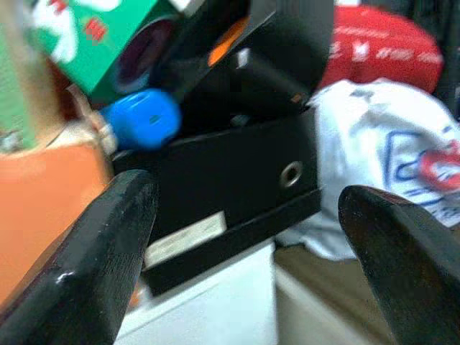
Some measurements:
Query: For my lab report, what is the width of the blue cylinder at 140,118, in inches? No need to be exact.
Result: Maybe 2 inches.
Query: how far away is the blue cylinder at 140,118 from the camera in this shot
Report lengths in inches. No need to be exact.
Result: I'd say 7 inches.
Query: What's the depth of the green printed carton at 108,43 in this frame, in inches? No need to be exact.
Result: About 11 inches from the camera.
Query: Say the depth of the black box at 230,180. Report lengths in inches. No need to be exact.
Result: 10 inches or so.
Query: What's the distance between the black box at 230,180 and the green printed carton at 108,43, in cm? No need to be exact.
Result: Close to 17 centimetres.
